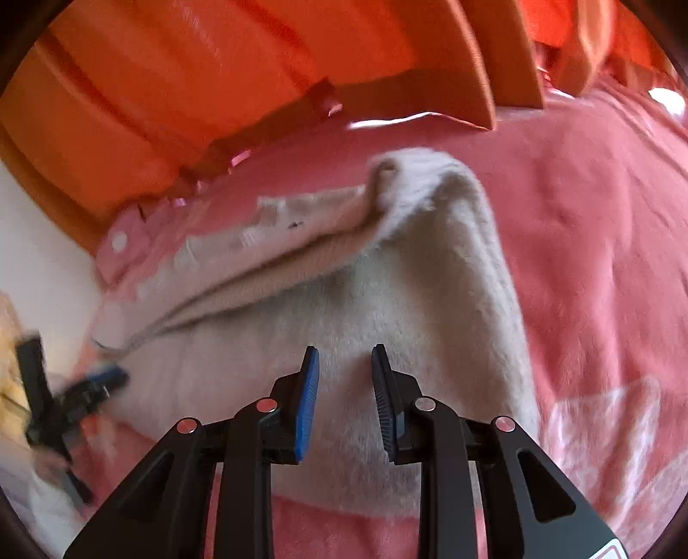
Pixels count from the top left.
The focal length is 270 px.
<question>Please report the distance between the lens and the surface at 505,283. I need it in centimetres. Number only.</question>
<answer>12.6</answer>
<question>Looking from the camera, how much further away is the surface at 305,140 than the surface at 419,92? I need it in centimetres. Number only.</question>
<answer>9.5</answer>
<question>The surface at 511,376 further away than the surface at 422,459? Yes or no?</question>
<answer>yes</answer>
